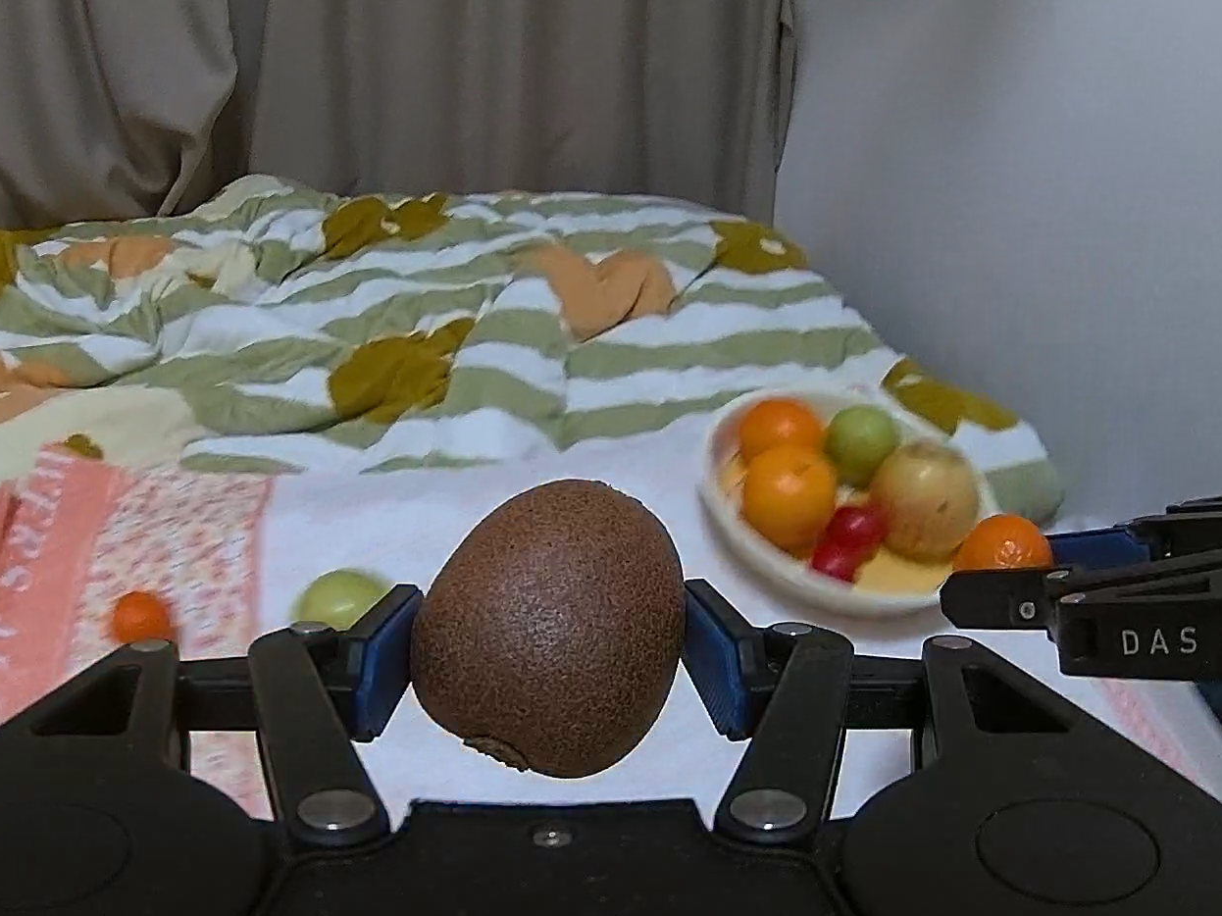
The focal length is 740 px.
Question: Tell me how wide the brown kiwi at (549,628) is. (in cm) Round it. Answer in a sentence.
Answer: To fit around the brown kiwi at (549,628), the fingers should spread 5 cm.

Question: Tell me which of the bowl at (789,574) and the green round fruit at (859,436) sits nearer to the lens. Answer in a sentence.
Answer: Depth-wise, of the bowl at (789,574) and the green round fruit at (859,436), the nearer is the bowl.

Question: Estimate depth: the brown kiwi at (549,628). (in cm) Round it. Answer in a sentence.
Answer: The estimated depth of the brown kiwi at (549,628) from the camera is 13 cm.

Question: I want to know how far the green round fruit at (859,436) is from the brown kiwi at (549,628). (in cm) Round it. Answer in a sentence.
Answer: As the crow flies, the green round fruit at (859,436) to the brown kiwi at (549,628) is 38 cm.

